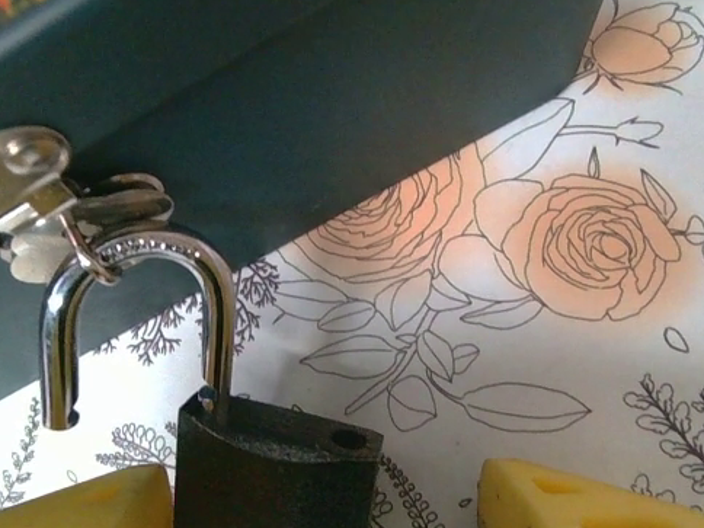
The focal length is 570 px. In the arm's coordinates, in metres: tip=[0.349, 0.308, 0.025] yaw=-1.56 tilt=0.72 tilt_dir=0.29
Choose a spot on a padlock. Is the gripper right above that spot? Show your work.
Padlock: at (277, 505)
Going straight down, the gripper lands at: (325, 487)
Offset right in the image ≈ -0.004 m
Offset up in the image ≈ -0.001 m
Image right, in the arm's axes = (cos(yaw), sin(yaw)) = (cos(-1.56), sin(-1.56)) = (0.011, -1.000)
Image up, in the arm's axes = (-sin(yaw), cos(yaw)) = (1.000, 0.011)
Move = offset right · image right + offset up · image up = -0.004 · (0.011, -1.000) + (-0.001) · (1.000, 0.011) = (-0.001, 0.004) m
New position = tip + move = (0.349, 0.308) + (-0.001, 0.004) = (0.348, 0.312) m
Distance to move = √((-0.001)² + 0.004²) = 0.004 m
Lined up (within 0.02 m)? 0.004 < 0.02, so yes
